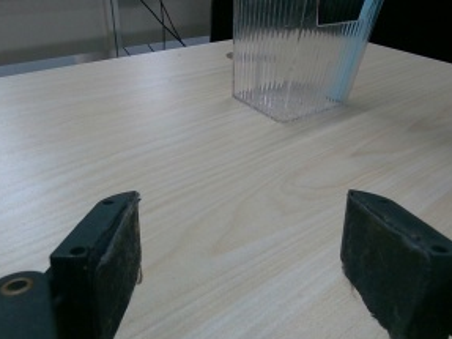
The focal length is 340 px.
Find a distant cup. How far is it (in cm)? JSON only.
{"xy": [292, 65], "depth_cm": 28.5}
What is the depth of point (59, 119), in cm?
30.8
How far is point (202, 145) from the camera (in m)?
0.28
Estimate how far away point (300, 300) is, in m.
0.17
